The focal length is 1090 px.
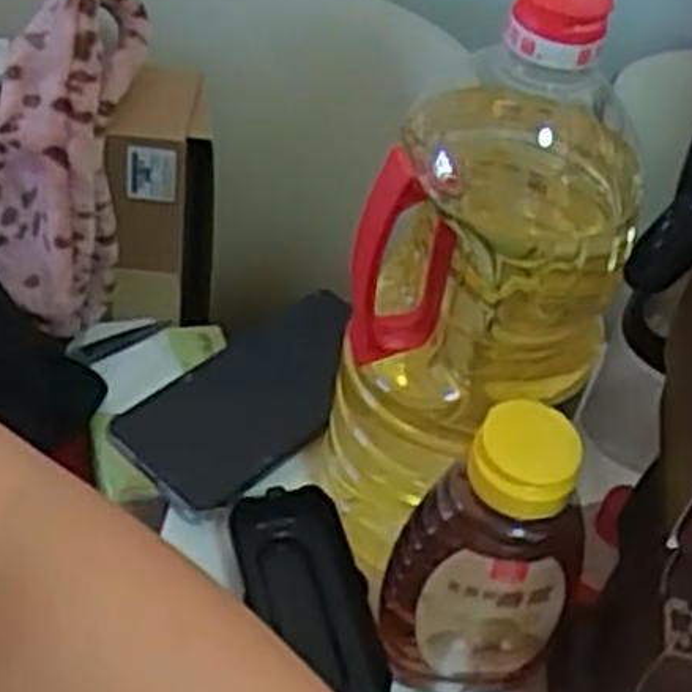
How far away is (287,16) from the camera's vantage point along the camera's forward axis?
793 mm

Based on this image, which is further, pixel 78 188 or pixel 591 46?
pixel 78 188

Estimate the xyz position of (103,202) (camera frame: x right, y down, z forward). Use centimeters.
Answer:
(-14.8, -8.8, 65.9)

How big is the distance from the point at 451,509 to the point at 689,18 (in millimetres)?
507

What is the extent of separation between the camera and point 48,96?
2.057 feet

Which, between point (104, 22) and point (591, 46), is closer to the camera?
point (591, 46)

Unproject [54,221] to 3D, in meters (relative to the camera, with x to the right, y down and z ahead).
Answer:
(-0.175, -0.075, 0.647)

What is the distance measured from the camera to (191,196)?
2.249 ft

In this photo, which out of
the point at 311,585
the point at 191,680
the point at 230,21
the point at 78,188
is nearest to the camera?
the point at 191,680

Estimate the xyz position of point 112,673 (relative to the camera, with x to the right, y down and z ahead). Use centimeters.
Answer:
(-6.4, 8.8, 30.9)

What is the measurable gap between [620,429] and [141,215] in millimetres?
337

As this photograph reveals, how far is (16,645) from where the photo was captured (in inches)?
12.09

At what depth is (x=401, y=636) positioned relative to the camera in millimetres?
469

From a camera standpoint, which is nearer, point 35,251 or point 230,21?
point 35,251

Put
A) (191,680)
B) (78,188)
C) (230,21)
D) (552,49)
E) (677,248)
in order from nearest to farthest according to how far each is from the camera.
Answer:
1. (191,680)
2. (552,49)
3. (677,248)
4. (78,188)
5. (230,21)

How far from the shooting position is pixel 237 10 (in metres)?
0.807

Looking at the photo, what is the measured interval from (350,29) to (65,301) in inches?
11.60

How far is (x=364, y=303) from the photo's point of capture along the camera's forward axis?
1.471 ft

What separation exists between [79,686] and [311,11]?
0.580m

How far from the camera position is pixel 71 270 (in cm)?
65.1

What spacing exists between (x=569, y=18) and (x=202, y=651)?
0.750 feet

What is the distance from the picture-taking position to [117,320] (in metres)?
0.728

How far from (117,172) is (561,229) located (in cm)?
34.8
